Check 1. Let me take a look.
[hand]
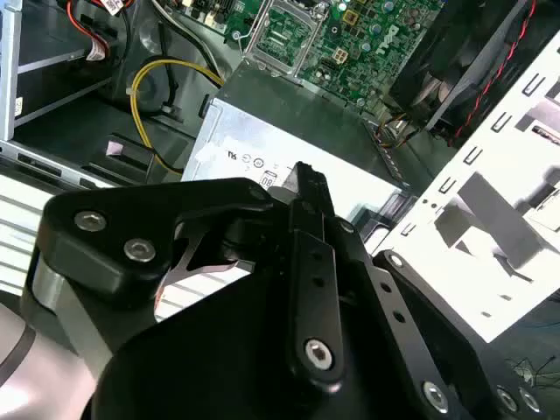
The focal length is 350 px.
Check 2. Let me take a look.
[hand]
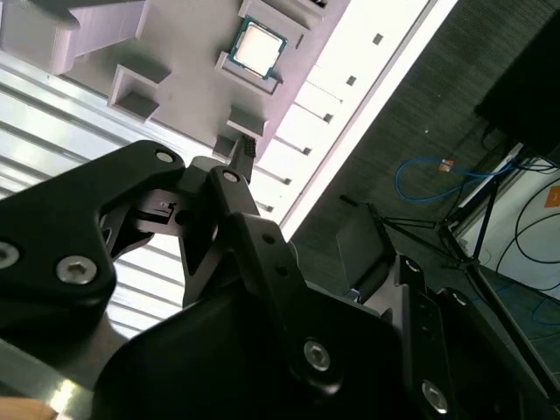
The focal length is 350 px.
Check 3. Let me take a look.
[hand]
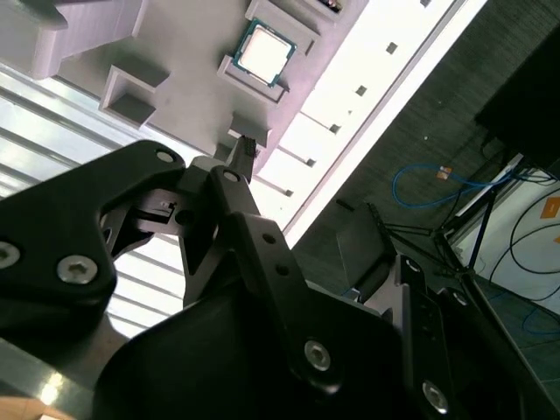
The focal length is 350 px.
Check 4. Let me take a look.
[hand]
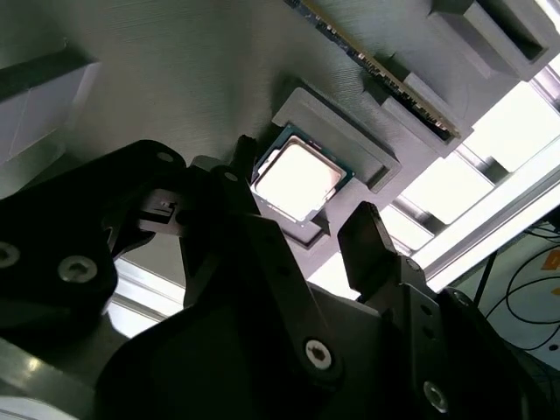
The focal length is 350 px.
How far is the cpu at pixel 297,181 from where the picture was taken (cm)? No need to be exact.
15 cm
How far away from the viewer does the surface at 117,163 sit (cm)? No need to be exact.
9 cm
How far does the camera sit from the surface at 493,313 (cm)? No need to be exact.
130 cm
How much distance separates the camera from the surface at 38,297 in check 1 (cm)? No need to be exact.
8 cm
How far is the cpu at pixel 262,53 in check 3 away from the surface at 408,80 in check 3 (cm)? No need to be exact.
13 cm
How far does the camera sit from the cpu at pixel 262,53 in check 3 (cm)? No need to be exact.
26 cm
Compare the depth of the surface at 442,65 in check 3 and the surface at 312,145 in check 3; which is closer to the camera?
The surface at 312,145 in check 3
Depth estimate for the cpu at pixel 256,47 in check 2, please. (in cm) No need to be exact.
28 cm
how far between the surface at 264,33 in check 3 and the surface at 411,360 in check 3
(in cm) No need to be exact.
25 cm
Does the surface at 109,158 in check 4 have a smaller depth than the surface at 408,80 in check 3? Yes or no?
Yes
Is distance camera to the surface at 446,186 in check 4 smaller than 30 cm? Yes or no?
Yes
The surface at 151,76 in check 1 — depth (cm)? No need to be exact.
34 cm
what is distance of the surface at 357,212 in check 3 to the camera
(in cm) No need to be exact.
16 cm
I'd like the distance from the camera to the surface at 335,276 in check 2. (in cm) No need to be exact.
165 cm
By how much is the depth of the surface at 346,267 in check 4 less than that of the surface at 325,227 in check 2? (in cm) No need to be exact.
134 cm
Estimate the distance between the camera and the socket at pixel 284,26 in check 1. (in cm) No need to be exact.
30 cm
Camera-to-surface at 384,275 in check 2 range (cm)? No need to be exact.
13 cm
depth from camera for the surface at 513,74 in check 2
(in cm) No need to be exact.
111 cm
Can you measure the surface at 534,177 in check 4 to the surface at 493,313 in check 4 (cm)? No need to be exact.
138 cm
